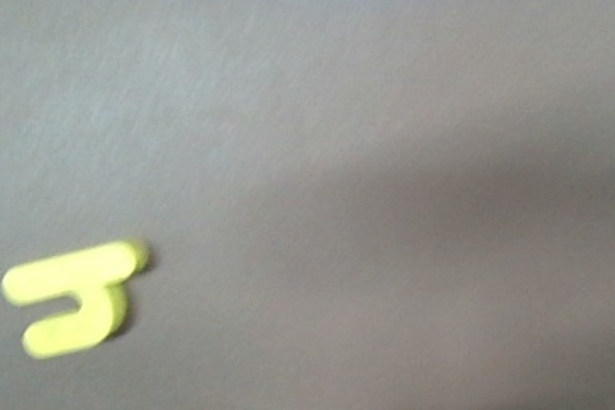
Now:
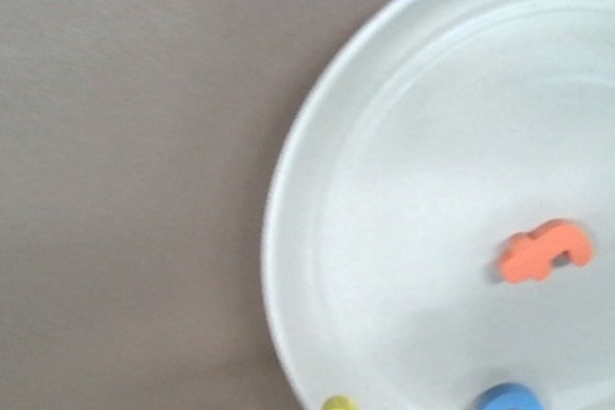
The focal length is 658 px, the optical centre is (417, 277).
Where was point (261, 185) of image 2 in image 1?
out of view
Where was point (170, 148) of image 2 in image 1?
out of view
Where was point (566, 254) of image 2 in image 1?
out of view
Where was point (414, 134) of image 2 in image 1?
out of view
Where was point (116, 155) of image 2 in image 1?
out of view
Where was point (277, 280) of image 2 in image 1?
out of view
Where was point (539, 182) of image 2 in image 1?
out of view
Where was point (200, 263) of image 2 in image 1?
out of view
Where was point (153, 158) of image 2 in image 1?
out of view
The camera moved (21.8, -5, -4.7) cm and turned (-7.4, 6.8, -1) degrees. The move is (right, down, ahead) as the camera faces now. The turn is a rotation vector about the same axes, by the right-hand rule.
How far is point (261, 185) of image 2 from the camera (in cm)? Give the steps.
Same point in image 1: out of view, so can't triangulate
Depth ≈ 21.3 cm
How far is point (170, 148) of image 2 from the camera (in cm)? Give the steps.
Same point in image 1: out of view, so can't triangulate
Depth ≈ 20.6 cm
